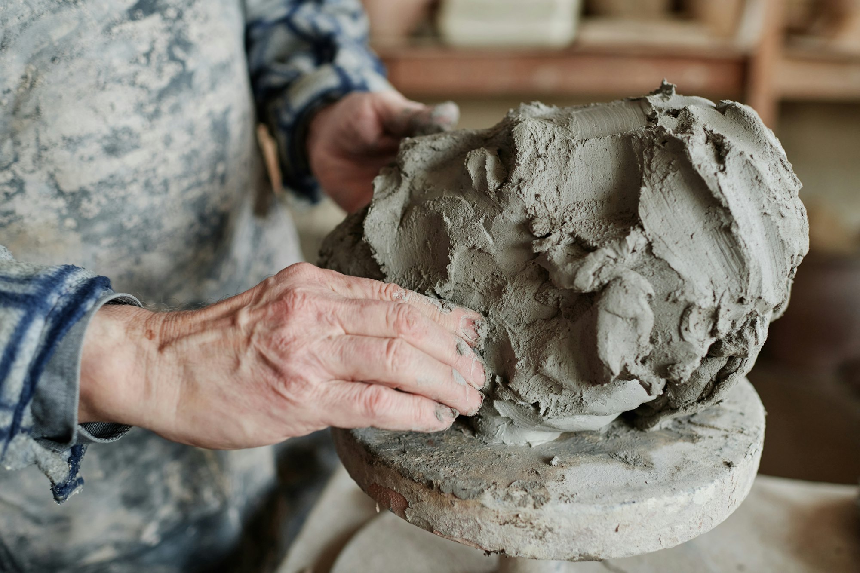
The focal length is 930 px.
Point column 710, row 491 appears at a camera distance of 482 mm.
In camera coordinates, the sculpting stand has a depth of 481 mm.
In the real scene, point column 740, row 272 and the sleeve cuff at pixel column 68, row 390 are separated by 328 mm, point to point.
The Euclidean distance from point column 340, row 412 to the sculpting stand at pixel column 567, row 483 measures 125 mm.
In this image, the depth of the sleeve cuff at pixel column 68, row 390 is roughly 435 mm.
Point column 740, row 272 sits 462 mm from the camera.
